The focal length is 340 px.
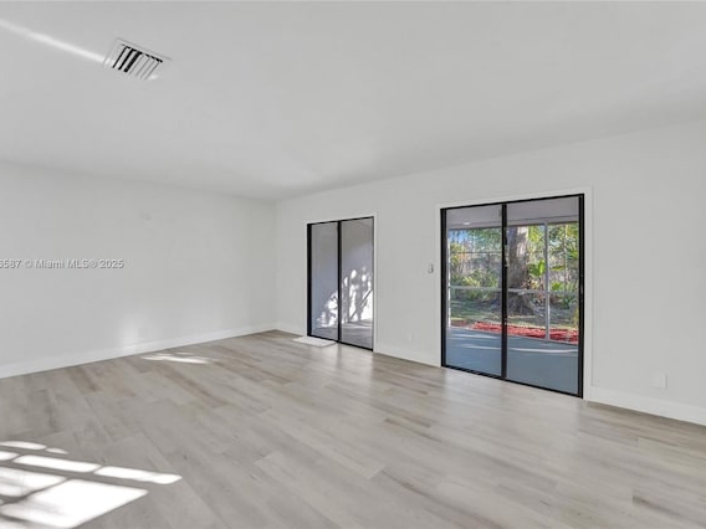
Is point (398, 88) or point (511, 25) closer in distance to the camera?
point (511, 25)

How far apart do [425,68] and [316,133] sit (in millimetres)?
1371

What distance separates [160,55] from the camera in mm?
2024

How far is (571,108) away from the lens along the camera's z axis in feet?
8.73

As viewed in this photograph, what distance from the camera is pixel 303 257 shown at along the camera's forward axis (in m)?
6.48

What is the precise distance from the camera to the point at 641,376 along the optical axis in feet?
10.0

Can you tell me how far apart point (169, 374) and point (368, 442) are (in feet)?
9.33

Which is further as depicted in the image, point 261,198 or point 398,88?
point 261,198

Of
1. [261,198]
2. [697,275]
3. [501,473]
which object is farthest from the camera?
[261,198]

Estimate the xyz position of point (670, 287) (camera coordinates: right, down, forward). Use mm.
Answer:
(2774, 200, 2936)

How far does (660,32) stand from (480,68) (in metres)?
0.90

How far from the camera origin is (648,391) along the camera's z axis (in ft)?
9.96

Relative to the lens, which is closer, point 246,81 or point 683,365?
point 246,81

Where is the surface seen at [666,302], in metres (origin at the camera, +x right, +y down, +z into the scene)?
(2.76, 0.33, 2.95)

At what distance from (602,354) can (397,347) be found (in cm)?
245

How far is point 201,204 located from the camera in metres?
5.90

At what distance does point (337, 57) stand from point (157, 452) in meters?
2.93

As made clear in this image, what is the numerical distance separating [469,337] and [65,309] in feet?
18.9

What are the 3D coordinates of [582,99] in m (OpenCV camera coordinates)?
(1.70, -1.22, 2.51)

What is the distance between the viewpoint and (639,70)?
211cm

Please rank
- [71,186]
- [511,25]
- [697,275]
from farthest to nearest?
[71,186], [697,275], [511,25]

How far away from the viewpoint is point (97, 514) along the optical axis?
191 centimetres

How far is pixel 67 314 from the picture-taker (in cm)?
462
